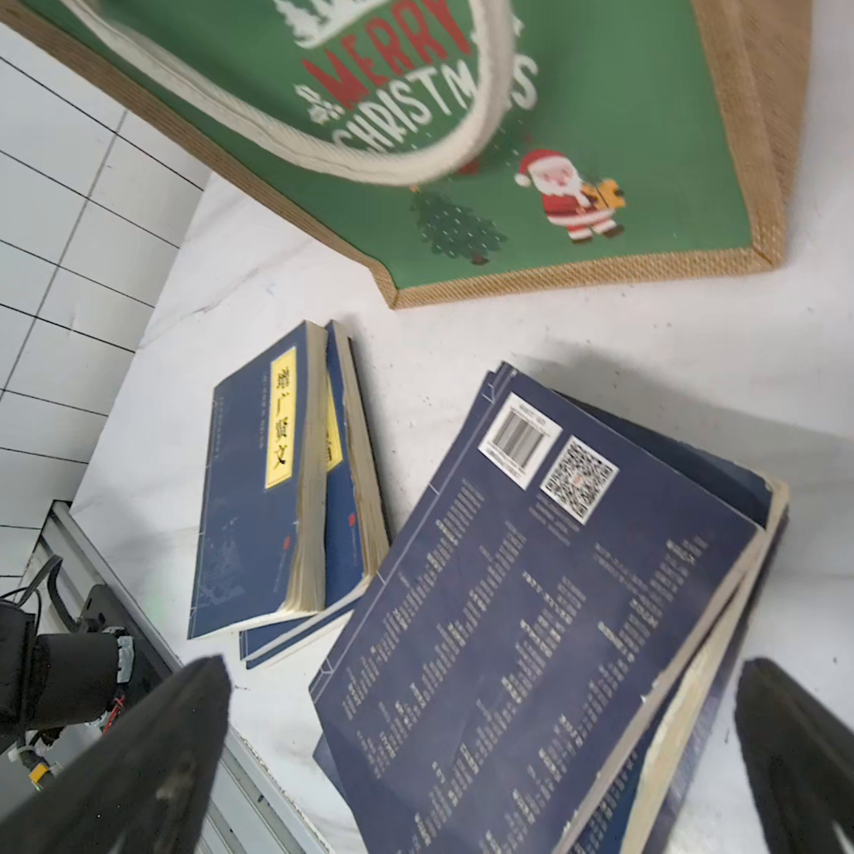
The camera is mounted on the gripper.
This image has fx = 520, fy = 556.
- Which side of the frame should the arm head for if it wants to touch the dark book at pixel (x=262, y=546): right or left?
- Left
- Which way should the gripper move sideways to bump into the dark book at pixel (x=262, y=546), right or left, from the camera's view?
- Left
